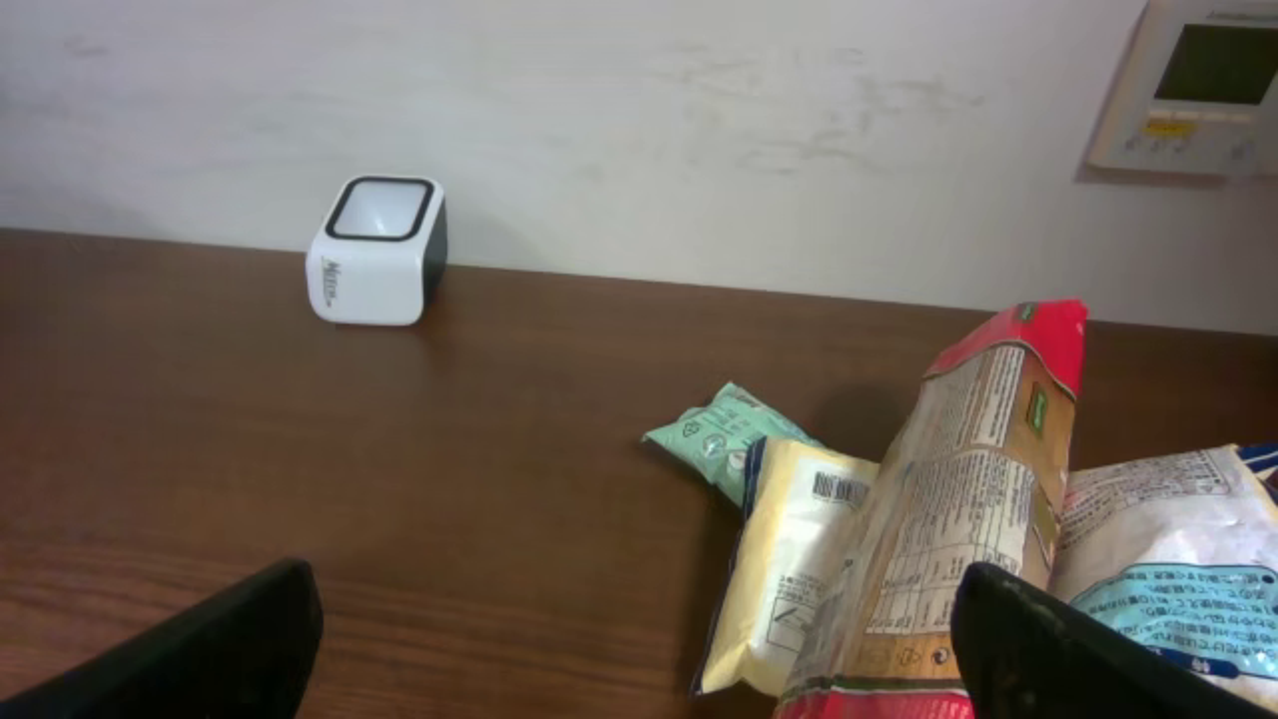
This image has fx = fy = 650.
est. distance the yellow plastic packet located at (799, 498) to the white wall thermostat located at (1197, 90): 51.1 cm
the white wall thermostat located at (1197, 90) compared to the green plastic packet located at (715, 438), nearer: the green plastic packet
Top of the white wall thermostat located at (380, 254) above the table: 8.5 cm
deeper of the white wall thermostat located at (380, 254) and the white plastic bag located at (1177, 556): the white wall thermostat
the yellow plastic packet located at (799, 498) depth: 29.8 cm
